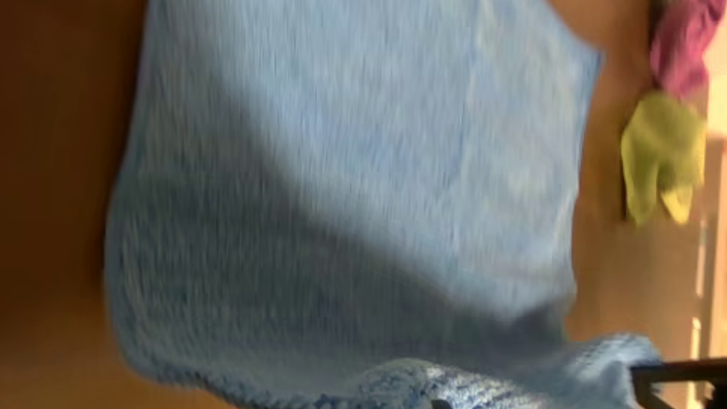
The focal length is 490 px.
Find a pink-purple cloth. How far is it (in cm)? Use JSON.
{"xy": [694, 14], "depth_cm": 48.4}
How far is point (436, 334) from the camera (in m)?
0.22
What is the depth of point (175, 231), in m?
0.13
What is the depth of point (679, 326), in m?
0.77
